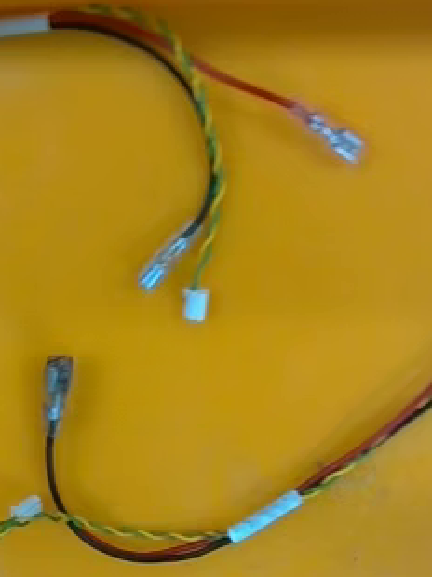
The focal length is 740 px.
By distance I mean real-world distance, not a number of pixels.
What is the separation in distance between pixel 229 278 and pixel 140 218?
0.029m

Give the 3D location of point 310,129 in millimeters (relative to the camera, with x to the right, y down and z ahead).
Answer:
(23, -40, 190)

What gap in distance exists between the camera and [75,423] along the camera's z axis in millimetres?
209

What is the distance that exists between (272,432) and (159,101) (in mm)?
96

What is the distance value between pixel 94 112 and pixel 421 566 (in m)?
0.160

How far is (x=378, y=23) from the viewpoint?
0.185 meters

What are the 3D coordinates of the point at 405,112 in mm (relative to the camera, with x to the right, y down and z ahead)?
(47, -43, 190)

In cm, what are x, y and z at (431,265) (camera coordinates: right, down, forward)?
(5.6, -0.6, 19.8)

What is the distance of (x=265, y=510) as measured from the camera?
212mm

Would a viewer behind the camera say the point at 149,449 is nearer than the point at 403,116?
No

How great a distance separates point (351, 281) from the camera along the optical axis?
0.199 meters

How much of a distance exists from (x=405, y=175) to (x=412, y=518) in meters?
0.098

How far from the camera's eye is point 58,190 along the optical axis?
0.634ft

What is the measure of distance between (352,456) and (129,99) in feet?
0.378

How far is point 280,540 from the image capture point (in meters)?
0.217

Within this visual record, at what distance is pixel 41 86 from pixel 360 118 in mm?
81

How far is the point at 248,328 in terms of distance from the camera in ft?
0.663

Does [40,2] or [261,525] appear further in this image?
[261,525]

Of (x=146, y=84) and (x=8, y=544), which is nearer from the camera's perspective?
(x=146, y=84)

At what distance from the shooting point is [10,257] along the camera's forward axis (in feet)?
0.647

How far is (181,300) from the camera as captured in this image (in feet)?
0.657
